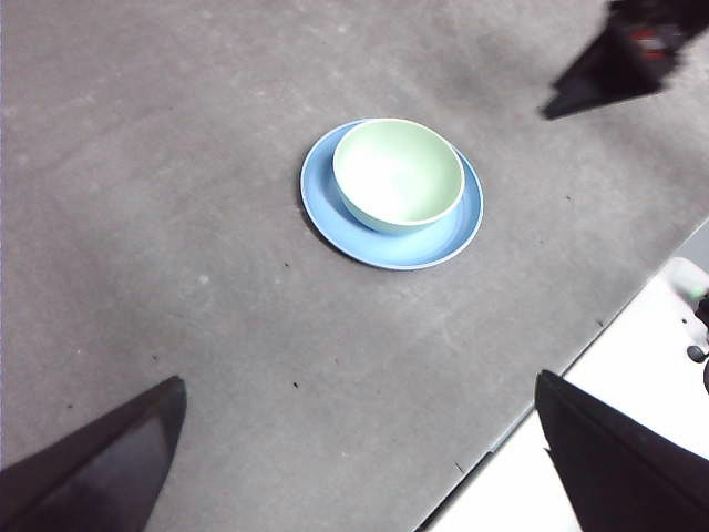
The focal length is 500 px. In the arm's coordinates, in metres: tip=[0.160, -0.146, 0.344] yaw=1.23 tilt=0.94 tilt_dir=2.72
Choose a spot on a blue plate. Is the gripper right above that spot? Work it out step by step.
Blue plate: pixel (424, 248)
Going straight down, the gripper lands at: (319, 531)
Gap right in the picture ≈ 0.098 m
Gap up in the picture ≈ 0.262 m
Picture right, in the arm's axes = (cos(yaw), sin(yaw)) = (cos(1.23), sin(1.23)) = (0.334, 0.942)
Picture up, in the arm's axes = (-sin(yaw), cos(yaw)) = (-0.942, 0.334)
Move = gap right × picture right + gap up × picture up = 0.098 × (0.334, 0.942) + 0.262 × (-0.942, 0.334) = (-0.214, 0.180) m
Target = tip + move = (0.160, -0.146) + (-0.214, 0.180) = (-0.054, 0.034) m
Distance to move = √((-0.214)² + 0.180²) = 0.280 m
Lined up (within 0.02 m)? 0.280 ≥ 0.02, so no
